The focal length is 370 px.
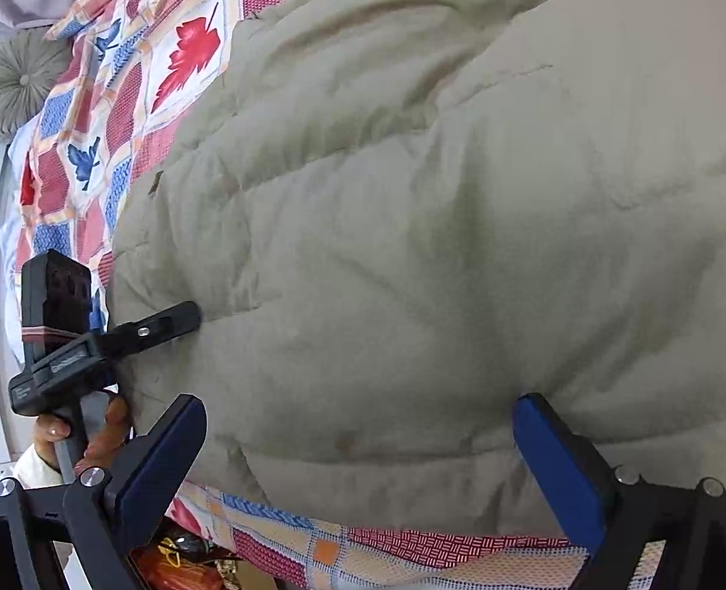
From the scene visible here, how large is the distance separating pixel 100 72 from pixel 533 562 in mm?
872

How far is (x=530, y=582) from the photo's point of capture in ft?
0.402

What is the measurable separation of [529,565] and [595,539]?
0.372ft

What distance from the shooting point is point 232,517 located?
0.247 meters

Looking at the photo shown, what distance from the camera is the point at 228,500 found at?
0.814ft

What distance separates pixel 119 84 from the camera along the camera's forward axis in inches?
16.25

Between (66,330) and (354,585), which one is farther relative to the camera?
(66,330)

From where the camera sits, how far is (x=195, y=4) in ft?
1.081

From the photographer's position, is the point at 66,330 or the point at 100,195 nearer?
the point at 66,330

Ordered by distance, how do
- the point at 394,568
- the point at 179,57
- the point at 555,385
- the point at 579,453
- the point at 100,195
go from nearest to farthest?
the point at 579,453 < the point at 555,385 < the point at 394,568 < the point at 179,57 < the point at 100,195

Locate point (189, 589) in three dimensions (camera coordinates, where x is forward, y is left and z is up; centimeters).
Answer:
(94.8, 66.4, -113.8)

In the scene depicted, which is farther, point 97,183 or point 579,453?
point 97,183

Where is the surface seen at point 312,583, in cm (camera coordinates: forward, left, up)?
(19.3, 3.4, -19.9)

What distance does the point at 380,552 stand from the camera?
17.1 centimetres

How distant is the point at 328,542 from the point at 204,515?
15.9cm

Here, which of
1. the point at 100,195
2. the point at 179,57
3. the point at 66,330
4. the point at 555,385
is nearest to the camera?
the point at 555,385

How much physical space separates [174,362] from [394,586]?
7.81 inches

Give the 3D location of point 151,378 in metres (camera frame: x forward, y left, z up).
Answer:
(0.231, 0.154, -0.061)

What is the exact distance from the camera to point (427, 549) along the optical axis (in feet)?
0.508

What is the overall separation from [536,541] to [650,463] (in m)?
0.076

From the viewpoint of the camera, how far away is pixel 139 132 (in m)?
0.374

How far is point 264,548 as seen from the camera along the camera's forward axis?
0.739 feet

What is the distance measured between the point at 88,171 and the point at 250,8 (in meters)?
0.410
